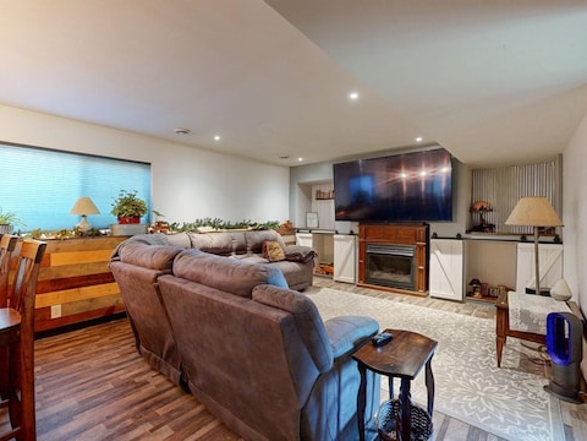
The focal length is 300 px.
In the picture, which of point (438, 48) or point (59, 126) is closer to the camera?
point (438, 48)

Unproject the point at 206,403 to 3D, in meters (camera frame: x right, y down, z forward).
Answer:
(-0.58, 1.21, 1.93)

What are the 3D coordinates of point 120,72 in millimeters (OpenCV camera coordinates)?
(-1481, -1255, 2422)

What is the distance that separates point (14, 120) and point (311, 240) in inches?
205

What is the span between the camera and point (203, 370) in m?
1.83

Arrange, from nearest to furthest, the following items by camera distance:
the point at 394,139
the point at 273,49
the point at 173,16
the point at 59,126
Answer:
the point at 173,16 → the point at 273,49 → the point at 59,126 → the point at 394,139

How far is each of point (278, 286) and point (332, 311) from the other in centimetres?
291

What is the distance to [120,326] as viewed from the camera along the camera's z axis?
11.0 ft

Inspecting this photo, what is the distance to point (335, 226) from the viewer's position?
22.0 feet

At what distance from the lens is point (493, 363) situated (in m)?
2.89

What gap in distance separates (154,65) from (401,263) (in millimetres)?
4715

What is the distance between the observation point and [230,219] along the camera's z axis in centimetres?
581

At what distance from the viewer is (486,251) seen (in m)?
5.15

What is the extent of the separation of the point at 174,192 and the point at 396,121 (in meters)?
3.44

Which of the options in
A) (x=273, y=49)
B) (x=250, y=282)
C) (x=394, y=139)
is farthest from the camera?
(x=394, y=139)

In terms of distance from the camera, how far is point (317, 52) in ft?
7.35

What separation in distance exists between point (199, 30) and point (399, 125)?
299 cm

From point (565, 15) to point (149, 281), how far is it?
96.2 inches

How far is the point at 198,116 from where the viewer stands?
3.55 m

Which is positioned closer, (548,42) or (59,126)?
(548,42)

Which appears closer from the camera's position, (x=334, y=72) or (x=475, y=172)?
(x=334, y=72)

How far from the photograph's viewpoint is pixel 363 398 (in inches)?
62.6

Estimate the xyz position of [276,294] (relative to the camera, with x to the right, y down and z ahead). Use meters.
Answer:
(-0.08, 0.34, 1.38)
